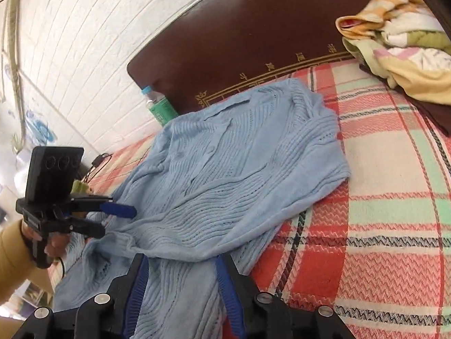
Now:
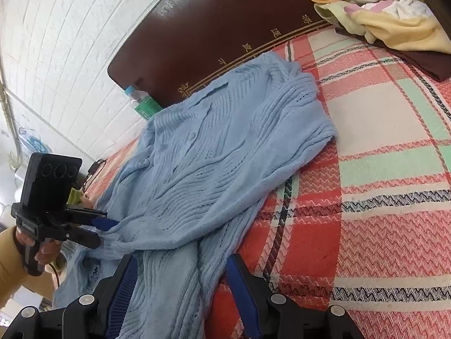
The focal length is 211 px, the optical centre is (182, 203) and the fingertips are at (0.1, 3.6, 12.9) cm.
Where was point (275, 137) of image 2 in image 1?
[298, 172]
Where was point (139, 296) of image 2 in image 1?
[154, 299]
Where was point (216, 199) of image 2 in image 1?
[237, 219]
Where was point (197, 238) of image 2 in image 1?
[219, 254]
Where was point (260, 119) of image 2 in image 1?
[285, 151]
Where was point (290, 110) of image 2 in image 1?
[313, 148]
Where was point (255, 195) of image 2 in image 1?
[275, 222]
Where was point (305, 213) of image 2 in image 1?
[316, 242]
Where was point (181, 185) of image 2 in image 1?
[203, 199]
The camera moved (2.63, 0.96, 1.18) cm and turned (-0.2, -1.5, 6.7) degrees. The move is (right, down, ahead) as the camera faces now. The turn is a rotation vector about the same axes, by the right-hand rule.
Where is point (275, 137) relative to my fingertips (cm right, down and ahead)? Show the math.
Same point in image 1: (298, 172)
Lens distortion: too large to triangulate
Depth by eye ≈ 13.3 cm
Right of the camera ≈ 6.6 cm
Down from the camera ≈ -4.7 cm
Offset = (right, down, depth) - fingertips = (6.6, -4.7, 13.3) - (0.1, 3.6, 12.9) = (6.5, -8.3, 0.4) cm
Would closing now pinch that exact spot? no
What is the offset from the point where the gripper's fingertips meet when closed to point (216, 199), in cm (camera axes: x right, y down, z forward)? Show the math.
Same point in image 1: (237, 219)
Lens distortion: small
With the camera's turn undone = (237, 219) rotated by (0.2, 1.5, -6.7) degrees = (244, 211)
Disparity in x = 244 - 216 = 28 px
Pixels from centre = 244 - 182 = 62 px
Depth = (focal length × move right - pixels from centre × move ahead) / disparity = (211 × 2.63 - 62 × 1.18) / 28 = (554.93 - 73.16) / 28 = 481.77 / 28 = 17.2 cm
Right of the camera = (x - centre x) × depth / focal length = (216 - 182) × 17.2 / 211 = 2.8 cm
Down from the camera = (y - centre y) × depth / focal length = (199 - 203) × 17.2 / 211 = -0.3 cm
Offset = (right, down, depth) - fingertips = (2.8, -0.3, 17.2) - (0.1, 3.6, 12.9) = (2.7, -3.9, 4.3) cm
Would closing now pinch that exact spot? no
